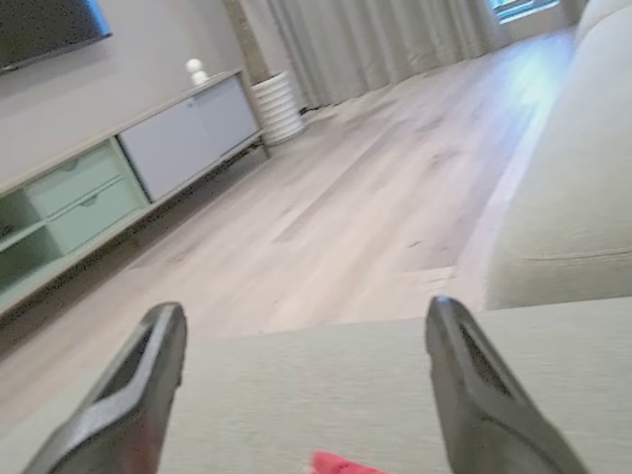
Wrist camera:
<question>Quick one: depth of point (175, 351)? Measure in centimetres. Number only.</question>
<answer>9.9</answer>
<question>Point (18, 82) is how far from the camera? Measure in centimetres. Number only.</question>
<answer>246.0</answer>
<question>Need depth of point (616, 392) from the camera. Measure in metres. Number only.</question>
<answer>0.295</answer>
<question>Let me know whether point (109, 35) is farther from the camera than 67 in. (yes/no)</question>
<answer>Yes</answer>
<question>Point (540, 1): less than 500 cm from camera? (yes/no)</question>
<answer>Yes</answer>
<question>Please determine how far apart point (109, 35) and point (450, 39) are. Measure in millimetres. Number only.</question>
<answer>1959</answer>
